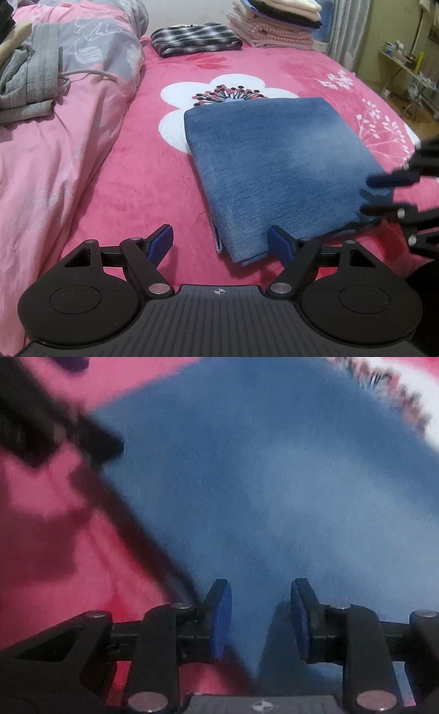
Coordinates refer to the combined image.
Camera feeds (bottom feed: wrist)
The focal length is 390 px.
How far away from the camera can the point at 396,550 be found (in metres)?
0.21

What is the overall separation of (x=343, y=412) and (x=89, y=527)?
6.94 inches

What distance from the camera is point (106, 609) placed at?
0.20 metres

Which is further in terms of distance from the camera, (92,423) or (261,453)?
(261,453)

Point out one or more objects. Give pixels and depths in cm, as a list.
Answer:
- denim (293,477): 21.8 cm

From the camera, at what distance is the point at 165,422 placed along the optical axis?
21.7cm

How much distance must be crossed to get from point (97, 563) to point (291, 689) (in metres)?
0.13

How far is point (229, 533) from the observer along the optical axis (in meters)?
0.20

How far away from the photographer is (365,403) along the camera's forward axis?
0.793 feet

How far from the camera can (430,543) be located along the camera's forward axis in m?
0.21

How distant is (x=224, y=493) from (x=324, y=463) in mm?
66

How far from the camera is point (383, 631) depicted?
8.6 cm

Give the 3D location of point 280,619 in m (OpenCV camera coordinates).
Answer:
(0.027, 0.038, 0.174)

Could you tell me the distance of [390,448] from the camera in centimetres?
23.3

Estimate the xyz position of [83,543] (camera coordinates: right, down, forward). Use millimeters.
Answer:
(-80, 6, 222)

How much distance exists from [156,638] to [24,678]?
30mm

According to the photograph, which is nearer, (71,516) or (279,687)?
(279,687)

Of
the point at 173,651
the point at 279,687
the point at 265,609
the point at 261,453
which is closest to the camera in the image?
the point at 173,651
